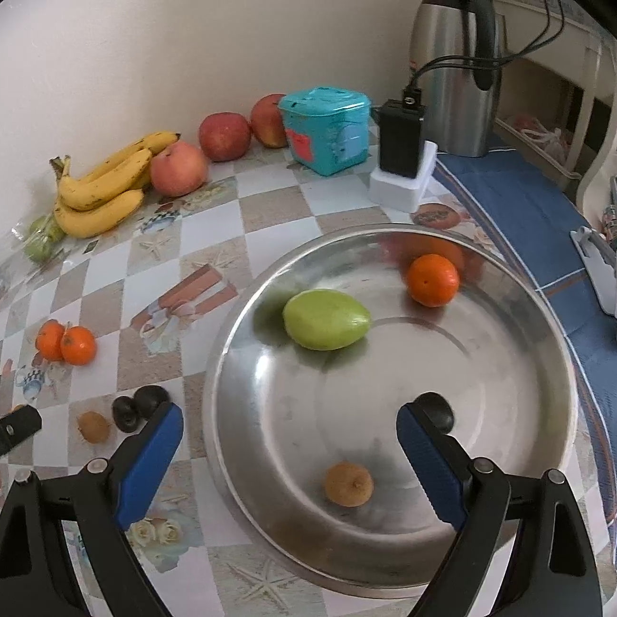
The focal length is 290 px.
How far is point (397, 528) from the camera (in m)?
0.131
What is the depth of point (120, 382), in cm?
21.2
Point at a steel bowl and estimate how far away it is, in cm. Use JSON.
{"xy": [285, 410], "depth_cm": 18.0}
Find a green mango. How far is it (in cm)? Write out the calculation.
Pixel: (322, 320)
Edge pixels: (284, 319), (370, 319)
Apparent size = 370 − 284 = 86 px
Real size ≈ 5.3 cm
Depth = focal length × real size / apparent size = 290 × 5.3 / 86 = 17.9 cm
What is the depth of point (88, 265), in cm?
29.4
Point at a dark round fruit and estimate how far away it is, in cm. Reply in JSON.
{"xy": [147, 397], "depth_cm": 18.0}
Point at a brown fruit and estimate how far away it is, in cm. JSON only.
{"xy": [348, 485], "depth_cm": 13.3}
